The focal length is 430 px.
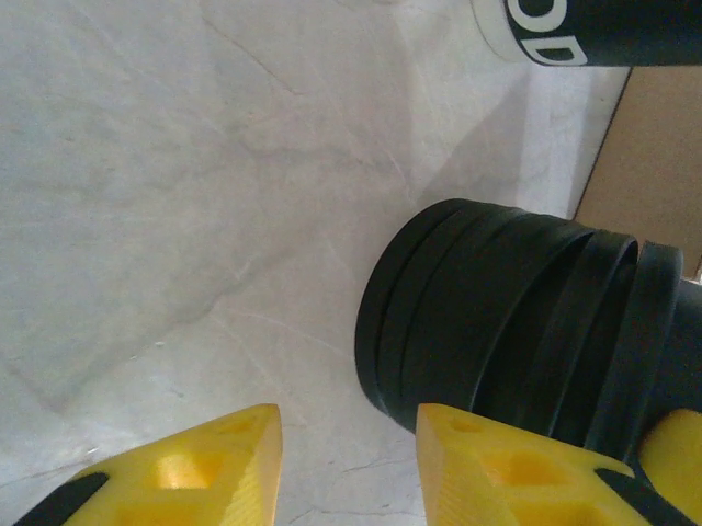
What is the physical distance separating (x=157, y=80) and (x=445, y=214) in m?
0.095

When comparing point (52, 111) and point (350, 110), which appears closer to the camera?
point (52, 111)

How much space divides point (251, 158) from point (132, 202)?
1.16 inches

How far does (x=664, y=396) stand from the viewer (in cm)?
9.3

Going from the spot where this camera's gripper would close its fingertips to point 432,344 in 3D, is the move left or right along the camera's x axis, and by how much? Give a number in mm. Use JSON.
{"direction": "right", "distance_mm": 24}

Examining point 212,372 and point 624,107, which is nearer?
point 212,372

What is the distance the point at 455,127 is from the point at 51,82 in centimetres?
11.8

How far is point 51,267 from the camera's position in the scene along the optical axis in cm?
8.4

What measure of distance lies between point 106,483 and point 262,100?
84mm

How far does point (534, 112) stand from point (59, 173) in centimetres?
17.1

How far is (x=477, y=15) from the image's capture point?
5.54 inches

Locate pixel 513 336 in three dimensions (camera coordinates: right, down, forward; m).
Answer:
(0.043, 0.019, 0.110)

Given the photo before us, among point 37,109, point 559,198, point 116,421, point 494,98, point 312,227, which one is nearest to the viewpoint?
point 37,109

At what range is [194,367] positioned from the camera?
0.109 metres

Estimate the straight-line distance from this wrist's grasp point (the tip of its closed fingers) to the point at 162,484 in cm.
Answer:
3.8

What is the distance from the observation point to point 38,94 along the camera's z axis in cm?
7.7

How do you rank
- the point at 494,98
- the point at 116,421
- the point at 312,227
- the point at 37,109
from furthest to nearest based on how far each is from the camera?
the point at 494,98, the point at 312,227, the point at 116,421, the point at 37,109

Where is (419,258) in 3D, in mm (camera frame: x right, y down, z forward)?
(23, -2, 135)

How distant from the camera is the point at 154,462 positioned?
67mm

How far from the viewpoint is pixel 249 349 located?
118mm

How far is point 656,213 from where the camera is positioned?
0.647 feet

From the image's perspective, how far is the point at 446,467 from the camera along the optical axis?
68 millimetres

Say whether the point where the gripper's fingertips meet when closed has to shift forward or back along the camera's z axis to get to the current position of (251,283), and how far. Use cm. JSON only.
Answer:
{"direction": "forward", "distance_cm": 2.1}

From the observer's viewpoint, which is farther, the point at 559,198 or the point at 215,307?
the point at 559,198

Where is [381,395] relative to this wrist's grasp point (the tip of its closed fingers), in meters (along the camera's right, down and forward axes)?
(0.011, 0.008, 0.050)

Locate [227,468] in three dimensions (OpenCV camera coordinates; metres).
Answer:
(-0.018, 0.031, 0.065)

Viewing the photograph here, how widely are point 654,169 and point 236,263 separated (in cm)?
20.3
